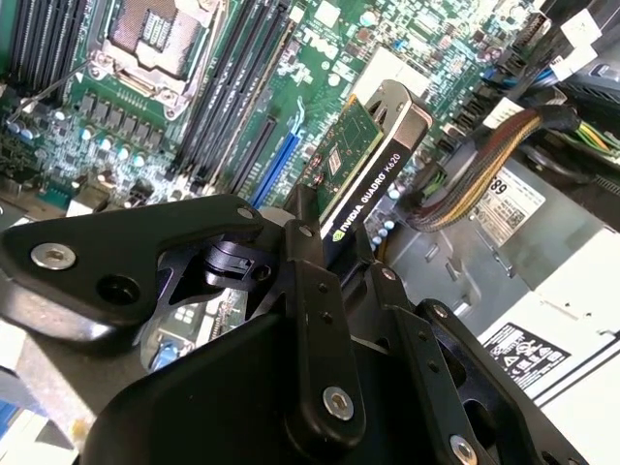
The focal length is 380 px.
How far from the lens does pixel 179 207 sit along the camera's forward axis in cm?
9.6

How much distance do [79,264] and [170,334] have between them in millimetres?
205

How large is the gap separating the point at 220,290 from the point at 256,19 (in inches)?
8.48

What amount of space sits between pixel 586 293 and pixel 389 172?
0.147 metres

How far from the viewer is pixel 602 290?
0.640ft

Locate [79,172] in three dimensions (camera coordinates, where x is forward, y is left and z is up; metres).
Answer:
(0.308, 0.186, 0.048)

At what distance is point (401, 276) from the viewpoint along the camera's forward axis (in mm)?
304

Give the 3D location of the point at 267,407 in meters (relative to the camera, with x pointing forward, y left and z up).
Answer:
(0.065, 0.007, -0.030)

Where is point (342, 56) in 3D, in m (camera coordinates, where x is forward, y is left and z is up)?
(0.269, -0.024, 0.123)

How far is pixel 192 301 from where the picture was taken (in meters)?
0.102

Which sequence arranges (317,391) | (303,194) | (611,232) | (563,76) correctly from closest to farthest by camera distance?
(317,391) < (303,194) < (611,232) < (563,76)

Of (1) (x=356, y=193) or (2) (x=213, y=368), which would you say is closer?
(2) (x=213, y=368)

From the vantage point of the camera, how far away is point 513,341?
0.210 m

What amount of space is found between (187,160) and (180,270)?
0.742ft

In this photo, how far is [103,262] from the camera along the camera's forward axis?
0.227 ft

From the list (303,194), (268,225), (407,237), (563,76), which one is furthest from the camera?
(407,237)

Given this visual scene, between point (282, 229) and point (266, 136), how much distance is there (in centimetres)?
18.8

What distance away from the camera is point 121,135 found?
29.3cm

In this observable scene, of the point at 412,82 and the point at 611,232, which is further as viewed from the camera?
the point at 412,82

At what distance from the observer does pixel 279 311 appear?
0.094 m

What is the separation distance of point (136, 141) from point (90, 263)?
259mm

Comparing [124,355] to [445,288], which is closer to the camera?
[124,355]

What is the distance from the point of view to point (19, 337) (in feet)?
0.199
